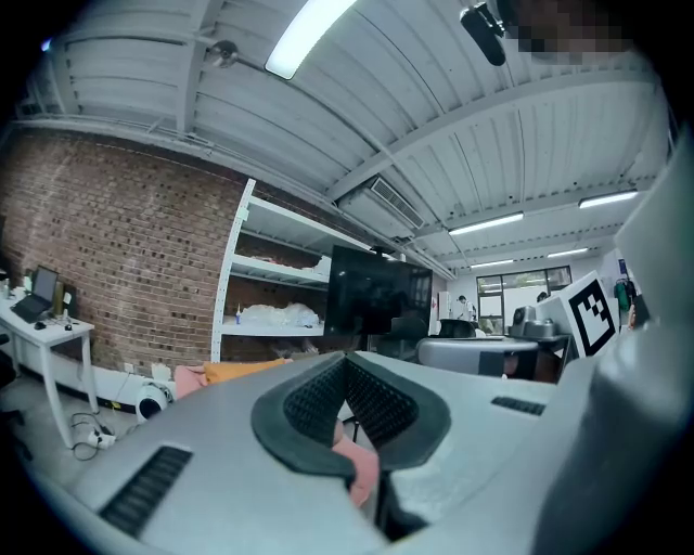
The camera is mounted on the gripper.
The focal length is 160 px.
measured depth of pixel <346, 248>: 51.9 in
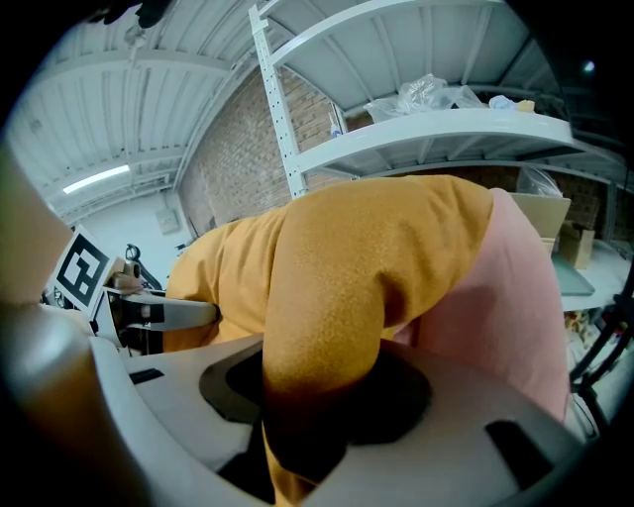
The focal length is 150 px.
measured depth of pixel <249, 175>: 54.6 in
